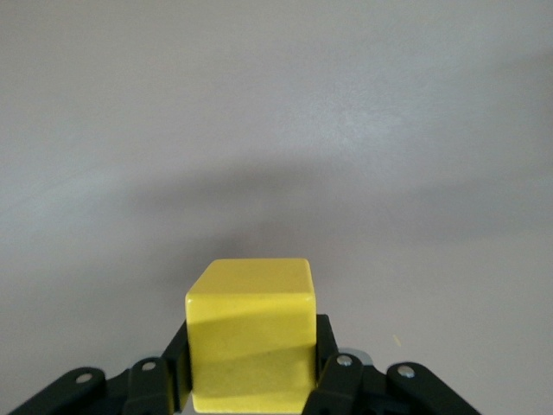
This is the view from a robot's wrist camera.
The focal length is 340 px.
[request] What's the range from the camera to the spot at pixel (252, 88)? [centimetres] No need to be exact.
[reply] 30cm
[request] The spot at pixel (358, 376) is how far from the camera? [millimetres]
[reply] 106mm
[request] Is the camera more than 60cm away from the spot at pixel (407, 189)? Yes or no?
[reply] no
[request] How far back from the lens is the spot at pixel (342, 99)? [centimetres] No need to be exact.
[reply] 30cm
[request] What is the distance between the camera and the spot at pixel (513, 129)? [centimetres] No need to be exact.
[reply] 29cm
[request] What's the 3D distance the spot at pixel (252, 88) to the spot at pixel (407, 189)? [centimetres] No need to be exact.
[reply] 17cm
